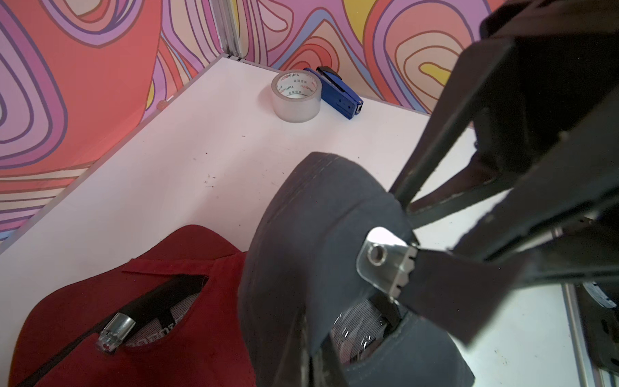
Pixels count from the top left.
Under 95 centimetres from the camera, the blue stapler seen at (336, 92)? Yes or no? yes
Under 100 centimetres from the camera, the tape roll seen at (296, 94)? Yes or no? yes
Under 16 centimetres from the camera, the spot at pixel (158, 374)? Yes or no? no
